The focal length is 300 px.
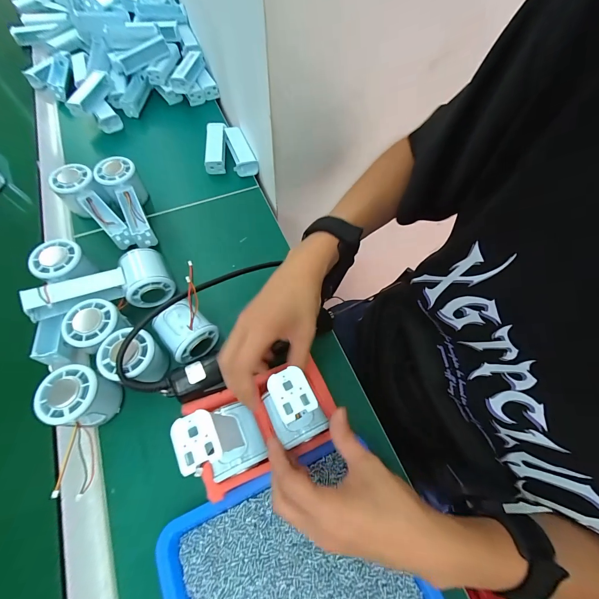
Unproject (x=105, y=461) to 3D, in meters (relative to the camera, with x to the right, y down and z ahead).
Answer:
(-0.210, 0.176, 0.322)

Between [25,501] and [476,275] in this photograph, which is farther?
[25,501]

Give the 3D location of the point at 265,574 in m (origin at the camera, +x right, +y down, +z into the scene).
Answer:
(-0.032, 0.254, 0.275)

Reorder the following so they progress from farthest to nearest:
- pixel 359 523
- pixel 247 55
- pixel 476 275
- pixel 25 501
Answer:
pixel 25 501 > pixel 247 55 > pixel 476 275 > pixel 359 523

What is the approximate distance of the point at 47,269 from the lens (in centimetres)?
36.3

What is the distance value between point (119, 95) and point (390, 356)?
0.718 meters

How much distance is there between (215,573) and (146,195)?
0.509m

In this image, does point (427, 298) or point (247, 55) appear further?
point (247, 55)

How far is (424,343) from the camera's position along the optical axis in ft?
1.217

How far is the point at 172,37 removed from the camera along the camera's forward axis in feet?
2.049

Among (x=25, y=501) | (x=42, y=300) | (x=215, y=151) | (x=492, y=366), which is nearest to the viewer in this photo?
(x=492, y=366)

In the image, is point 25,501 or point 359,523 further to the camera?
point 25,501

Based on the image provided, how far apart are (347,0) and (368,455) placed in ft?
1.546

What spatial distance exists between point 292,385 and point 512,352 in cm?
19.4

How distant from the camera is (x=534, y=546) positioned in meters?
0.224

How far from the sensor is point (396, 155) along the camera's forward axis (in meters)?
0.338

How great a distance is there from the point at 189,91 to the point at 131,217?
33.8cm

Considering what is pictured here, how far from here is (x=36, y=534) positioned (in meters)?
0.640

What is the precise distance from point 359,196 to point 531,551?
1.111ft

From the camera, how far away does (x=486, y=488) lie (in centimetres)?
30.8

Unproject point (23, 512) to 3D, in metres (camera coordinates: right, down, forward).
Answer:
(-0.600, 0.463, 0.647)

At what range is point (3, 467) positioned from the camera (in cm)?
67.0

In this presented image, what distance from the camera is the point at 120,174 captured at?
0.439 metres
